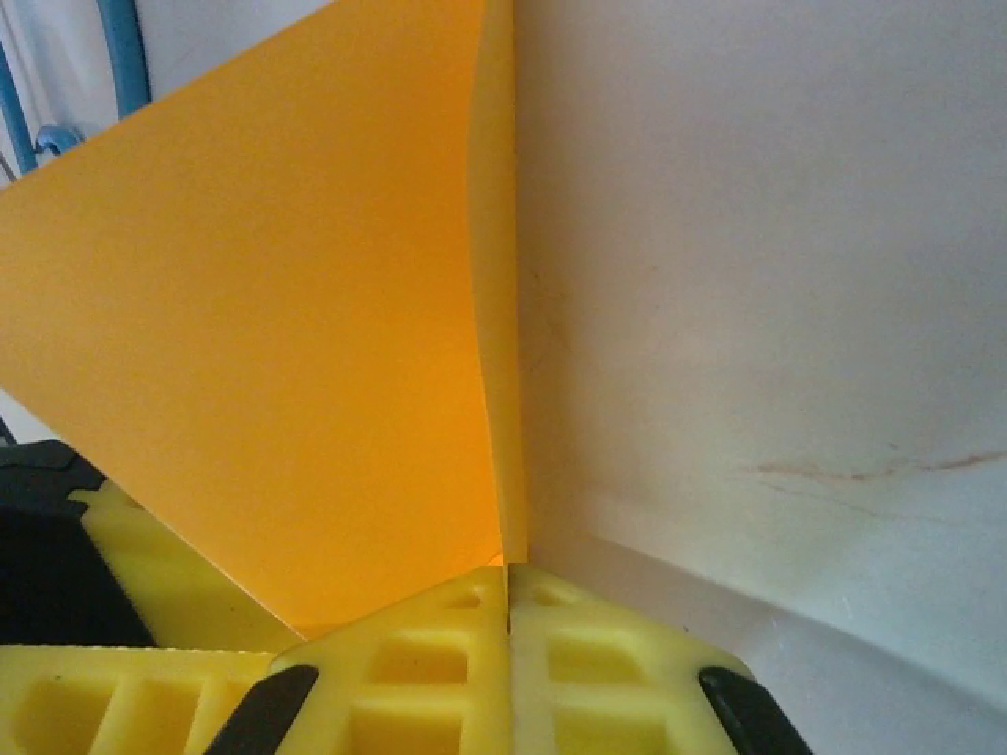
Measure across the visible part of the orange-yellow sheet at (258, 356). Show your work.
Real size ≈ 9.0 cm
Edges: (252, 51), (264, 603)
Apparent size = √((264 − 252)² + (603 − 51)²) = 552 px
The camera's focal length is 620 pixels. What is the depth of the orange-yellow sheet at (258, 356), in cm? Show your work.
Depth = focal length × real size / apparent size = 620 × 9.0 / 552 = 10.1 cm
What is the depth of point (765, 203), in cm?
7.1
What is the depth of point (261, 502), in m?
0.107
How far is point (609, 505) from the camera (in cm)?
10.8
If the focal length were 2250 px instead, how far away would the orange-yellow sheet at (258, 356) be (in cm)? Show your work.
Depth = focal length × real size / apparent size = 2250 × 9.0 / 552 = 36.7 cm
